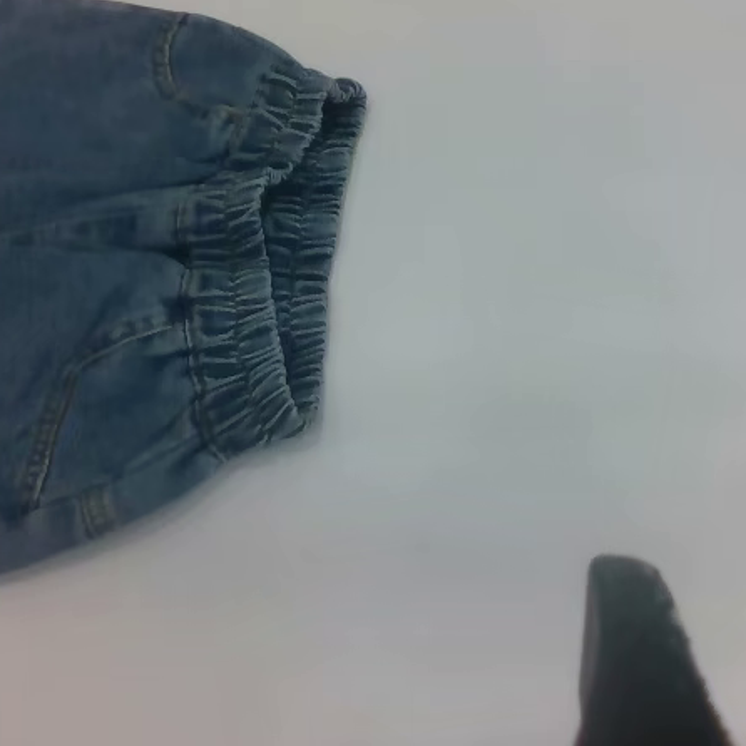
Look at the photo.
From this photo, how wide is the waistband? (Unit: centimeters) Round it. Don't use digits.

Seven centimetres.

